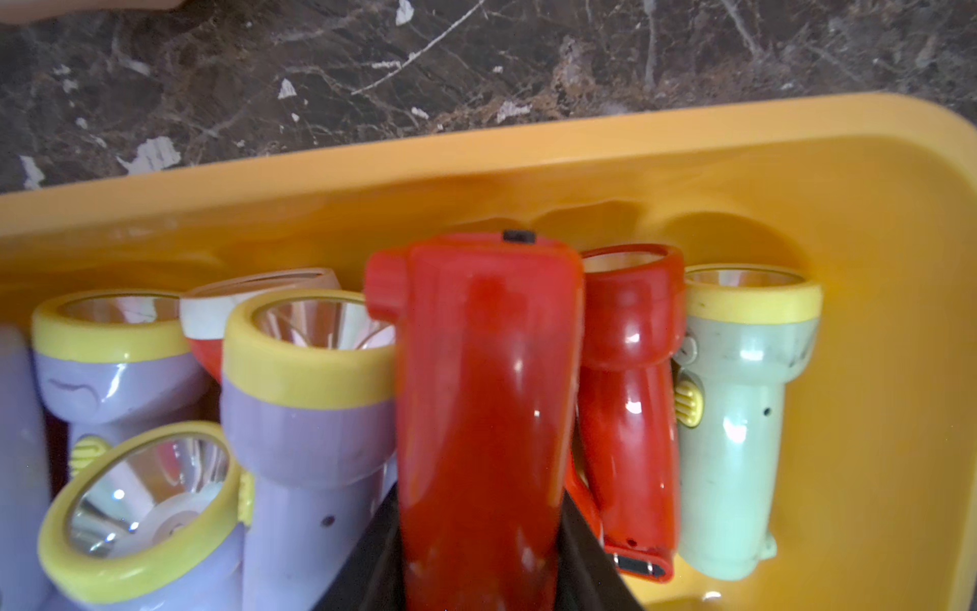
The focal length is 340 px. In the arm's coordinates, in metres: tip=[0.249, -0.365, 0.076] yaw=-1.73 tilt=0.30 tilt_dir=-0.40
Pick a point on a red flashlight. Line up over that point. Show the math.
Red flashlight: at (636, 285)
Going straight down, the gripper lands at: (479, 497)
Offset right in the picture ≈ 0.050 m
Offset up in the picture ≈ 0.053 m
Picture right, in the arm's axes = (cos(yaw), sin(yaw)) = (cos(-1.73), sin(-1.73)) = (-0.159, -0.987)
Picture up, in the arm's axes = (-sin(yaw), cos(yaw)) = (0.987, -0.159)
Move = offset right × picture right + offset up × picture up = 0.050 × (-0.159, -0.987) + 0.053 × (0.987, -0.159) = (0.044, -0.058) m
Target = tip + move = (0.249, -0.365) + (0.044, -0.058) = (0.293, -0.423) m
Length of the move = √(0.044² + (-0.058)²) = 0.073 m
Lined up before moving (within 0.02 m)? 0.073 ≥ 0.02, so no
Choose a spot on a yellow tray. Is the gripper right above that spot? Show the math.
Yellow tray: at (832, 187)
Going straight down, the gripper lands at: (479, 497)
Offset right in the picture ≈ 0.097 m
Offset up in the picture ≈ 0.079 m
Picture right, in the arm's axes = (cos(yaw), sin(yaw)) = (cos(-1.73), sin(-1.73)) = (-0.159, -0.987)
Picture up, in the arm's axes = (-sin(yaw), cos(yaw)) = (0.987, -0.159)
Move = offset right × picture right + offset up × picture up = 0.097 × (-0.159, -0.987) + 0.079 × (0.987, -0.159) = (0.063, -0.108) m
Target = tip + move = (0.249, -0.365) + (0.063, -0.108) = (0.312, -0.473) m
Length of the move = √(0.063² + (-0.108)²) = 0.125 m
Lined up (within 0.02 m)? 0.125 ≥ 0.02, so no
